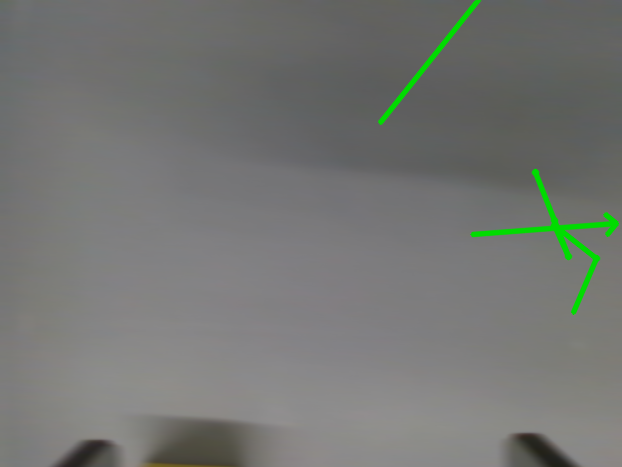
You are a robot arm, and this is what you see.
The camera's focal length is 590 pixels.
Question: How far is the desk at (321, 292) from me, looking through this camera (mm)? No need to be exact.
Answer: Looks like 254 mm.

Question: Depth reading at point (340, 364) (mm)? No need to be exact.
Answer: That's 257 mm.

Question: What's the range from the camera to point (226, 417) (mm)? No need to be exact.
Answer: 261 mm.

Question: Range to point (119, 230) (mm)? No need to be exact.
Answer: Looks like 255 mm.

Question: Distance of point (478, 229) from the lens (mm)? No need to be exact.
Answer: It's roughly 249 mm from the lens.

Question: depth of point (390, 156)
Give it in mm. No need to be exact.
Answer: It's about 248 mm away.

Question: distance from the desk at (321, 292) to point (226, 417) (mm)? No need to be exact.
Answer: About 69 mm.

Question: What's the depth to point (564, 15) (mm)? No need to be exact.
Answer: Point (564, 15) sits about 240 mm away.

